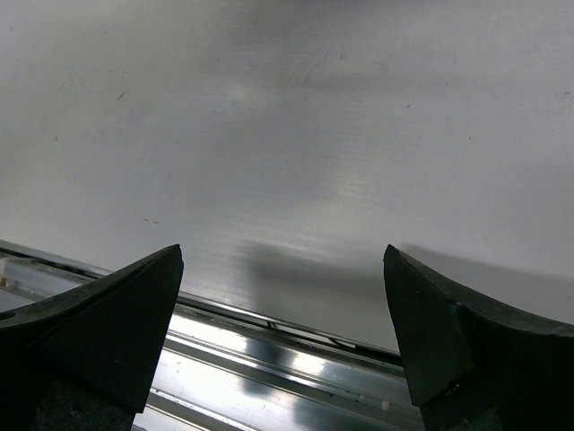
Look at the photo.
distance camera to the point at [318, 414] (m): 0.154
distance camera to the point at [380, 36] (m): 0.178
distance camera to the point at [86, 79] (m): 0.245
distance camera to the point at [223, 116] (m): 0.201
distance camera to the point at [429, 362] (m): 0.099
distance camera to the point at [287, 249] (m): 0.173
